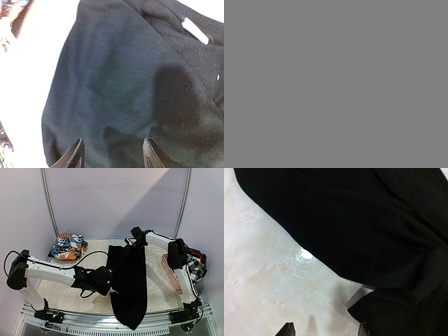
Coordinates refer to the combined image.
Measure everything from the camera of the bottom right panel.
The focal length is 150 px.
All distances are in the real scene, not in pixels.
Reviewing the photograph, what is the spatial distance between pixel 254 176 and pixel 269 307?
0.167m

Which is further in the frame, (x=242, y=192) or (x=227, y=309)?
(x=242, y=192)

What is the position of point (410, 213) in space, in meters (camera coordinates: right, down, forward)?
(0.091, -0.047, 0.166)

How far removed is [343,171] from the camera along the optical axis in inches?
6.74

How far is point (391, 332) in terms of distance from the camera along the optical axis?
14.7 centimetres

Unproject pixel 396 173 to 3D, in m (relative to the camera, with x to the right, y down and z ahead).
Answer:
(0.083, -0.104, 0.176)

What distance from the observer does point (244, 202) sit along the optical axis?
0.536ft

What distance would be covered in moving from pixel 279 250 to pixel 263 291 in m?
0.049

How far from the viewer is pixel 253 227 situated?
0.159 metres

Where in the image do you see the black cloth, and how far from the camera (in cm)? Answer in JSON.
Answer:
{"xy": [372, 222], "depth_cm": 16.2}

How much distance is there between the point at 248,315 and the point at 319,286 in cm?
9.1

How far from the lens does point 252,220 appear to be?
16.1 centimetres

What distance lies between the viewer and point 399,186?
6.82 inches

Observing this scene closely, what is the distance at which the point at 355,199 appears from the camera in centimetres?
16.6

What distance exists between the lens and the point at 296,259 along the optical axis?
6.19 inches

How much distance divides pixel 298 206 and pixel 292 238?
37 mm
